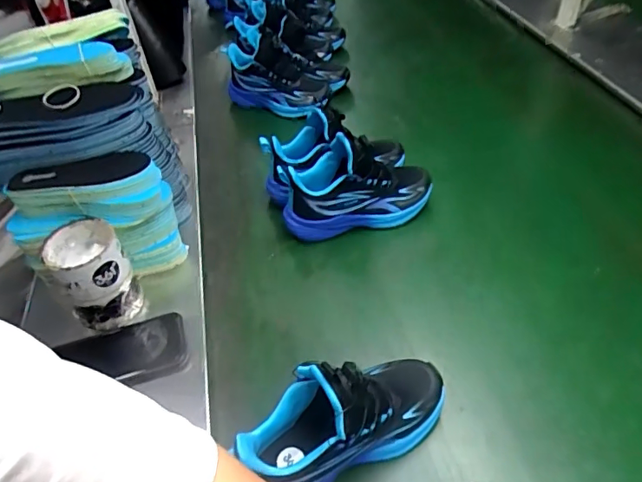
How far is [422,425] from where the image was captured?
49.4 cm

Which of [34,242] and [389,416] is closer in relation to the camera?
[389,416]

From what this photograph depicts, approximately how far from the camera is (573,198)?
0.76 meters

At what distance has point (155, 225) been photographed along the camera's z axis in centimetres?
65.9

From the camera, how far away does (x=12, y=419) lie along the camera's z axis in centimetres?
22.1

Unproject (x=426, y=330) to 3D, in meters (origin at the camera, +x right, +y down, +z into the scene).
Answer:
(0.131, 0.112, 0.613)

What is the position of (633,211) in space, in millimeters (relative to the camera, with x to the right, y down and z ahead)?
(453, -43, 715)

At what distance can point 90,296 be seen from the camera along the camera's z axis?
1.901 feet

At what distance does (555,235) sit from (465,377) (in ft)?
0.94

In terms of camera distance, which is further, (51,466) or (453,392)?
(453,392)

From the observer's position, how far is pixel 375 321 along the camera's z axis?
2.046 feet

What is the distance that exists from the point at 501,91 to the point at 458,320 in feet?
1.76

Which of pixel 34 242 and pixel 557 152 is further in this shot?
pixel 557 152

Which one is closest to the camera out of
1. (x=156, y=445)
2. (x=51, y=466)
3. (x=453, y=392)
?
(x=51, y=466)

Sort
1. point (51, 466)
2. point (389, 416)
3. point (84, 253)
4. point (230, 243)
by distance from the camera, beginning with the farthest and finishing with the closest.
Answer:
point (230, 243), point (84, 253), point (389, 416), point (51, 466)

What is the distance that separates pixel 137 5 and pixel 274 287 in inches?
27.63

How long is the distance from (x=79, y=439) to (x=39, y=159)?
1.678 ft

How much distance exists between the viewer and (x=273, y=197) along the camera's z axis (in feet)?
2.54

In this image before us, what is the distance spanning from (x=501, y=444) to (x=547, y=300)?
21.8cm

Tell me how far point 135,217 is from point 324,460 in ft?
1.25

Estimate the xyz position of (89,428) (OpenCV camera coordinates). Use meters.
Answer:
(-0.117, 0.095, 0.249)

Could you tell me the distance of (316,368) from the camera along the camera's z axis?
16.60 inches

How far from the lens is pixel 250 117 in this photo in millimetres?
1033
